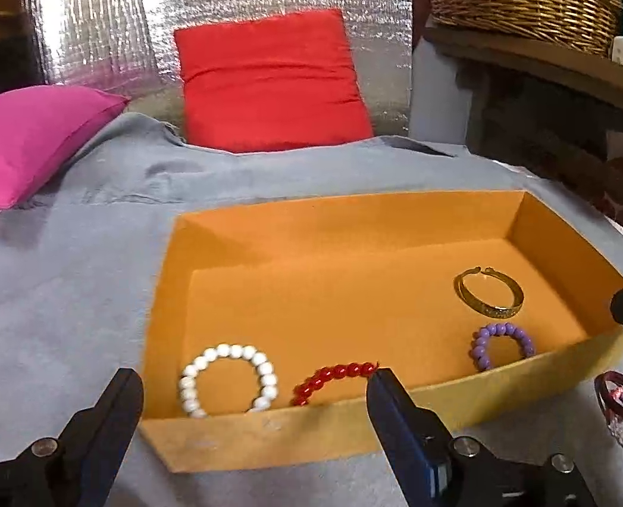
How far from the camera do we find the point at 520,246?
36.0 cm

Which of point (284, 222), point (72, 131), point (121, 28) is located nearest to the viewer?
point (284, 222)

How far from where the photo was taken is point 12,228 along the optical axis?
0.377 meters

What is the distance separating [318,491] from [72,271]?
1.070ft

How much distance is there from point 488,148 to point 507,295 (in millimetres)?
880

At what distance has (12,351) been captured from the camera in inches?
9.12

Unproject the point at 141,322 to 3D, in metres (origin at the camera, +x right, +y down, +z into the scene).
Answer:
(-0.138, 0.056, 0.273)

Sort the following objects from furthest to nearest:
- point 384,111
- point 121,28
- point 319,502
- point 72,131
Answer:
1. point 384,111
2. point 121,28
3. point 72,131
4. point 319,502

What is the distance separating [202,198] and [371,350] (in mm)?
315

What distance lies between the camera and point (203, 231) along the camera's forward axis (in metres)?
0.305

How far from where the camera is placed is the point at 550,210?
0.315 meters

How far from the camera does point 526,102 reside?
0.857 metres

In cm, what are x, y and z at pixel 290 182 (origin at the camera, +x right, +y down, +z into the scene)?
(-2.8, -9.8, 49.5)

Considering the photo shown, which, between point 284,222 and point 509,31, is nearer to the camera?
point 284,222

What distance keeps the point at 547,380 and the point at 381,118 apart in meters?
0.899

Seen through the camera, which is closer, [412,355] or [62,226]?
[412,355]

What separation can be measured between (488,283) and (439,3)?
0.671 m

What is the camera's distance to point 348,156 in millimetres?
584

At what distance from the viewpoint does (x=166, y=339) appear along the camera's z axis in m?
0.212

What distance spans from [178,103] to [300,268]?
2.387 feet

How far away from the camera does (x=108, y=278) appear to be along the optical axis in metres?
0.320

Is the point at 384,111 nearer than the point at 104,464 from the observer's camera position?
No

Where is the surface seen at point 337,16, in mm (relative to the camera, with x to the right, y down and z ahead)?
(87, -588, 775)
